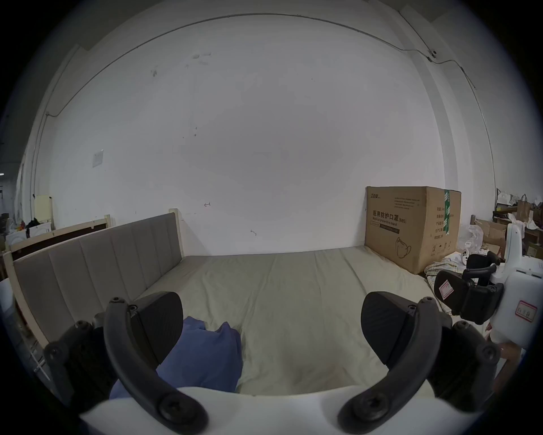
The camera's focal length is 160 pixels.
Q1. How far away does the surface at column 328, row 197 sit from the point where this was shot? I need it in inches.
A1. 46 inches

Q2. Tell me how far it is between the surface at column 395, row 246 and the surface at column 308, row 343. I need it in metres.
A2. 0.86 metres

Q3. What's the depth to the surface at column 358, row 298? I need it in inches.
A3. 22 inches

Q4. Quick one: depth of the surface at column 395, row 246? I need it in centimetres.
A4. 84 centimetres

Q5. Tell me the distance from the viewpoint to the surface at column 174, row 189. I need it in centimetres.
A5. 108 centimetres

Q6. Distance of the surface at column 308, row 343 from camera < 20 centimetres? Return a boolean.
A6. False

